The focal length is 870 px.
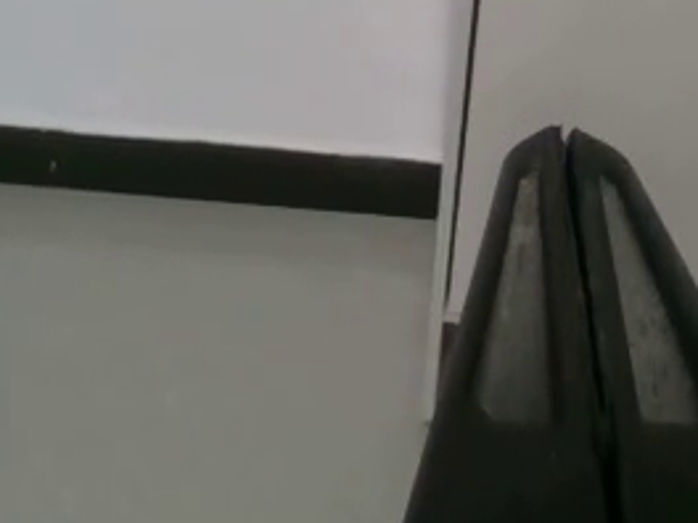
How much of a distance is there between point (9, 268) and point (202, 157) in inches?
8.49

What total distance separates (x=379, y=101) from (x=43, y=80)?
0.34 m

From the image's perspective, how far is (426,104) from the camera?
0.88 m

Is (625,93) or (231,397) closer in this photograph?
(625,93)

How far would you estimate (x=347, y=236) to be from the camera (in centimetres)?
94.5

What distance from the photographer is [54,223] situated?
972 mm

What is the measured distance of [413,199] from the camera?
96.2 centimetres

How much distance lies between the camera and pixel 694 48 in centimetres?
50.2

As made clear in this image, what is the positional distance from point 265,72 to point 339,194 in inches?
6.18

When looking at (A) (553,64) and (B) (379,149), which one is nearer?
(A) (553,64)

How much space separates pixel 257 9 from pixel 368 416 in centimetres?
40.2

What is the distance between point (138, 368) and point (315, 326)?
16.4 centimetres

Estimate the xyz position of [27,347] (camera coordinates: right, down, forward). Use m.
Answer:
(-0.291, 0.077, 0.866)

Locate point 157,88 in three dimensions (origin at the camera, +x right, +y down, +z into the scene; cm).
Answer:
(-19.3, -18.0, 92.3)

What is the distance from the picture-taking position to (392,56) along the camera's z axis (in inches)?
33.89

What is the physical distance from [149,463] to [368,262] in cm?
28.8

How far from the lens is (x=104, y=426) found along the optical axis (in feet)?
2.65

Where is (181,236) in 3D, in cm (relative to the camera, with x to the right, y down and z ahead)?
(-17.2, -2.9, 95.4)

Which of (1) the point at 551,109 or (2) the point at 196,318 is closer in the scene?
(1) the point at 551,109

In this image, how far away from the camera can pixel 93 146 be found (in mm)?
966

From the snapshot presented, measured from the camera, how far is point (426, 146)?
910 millimetres
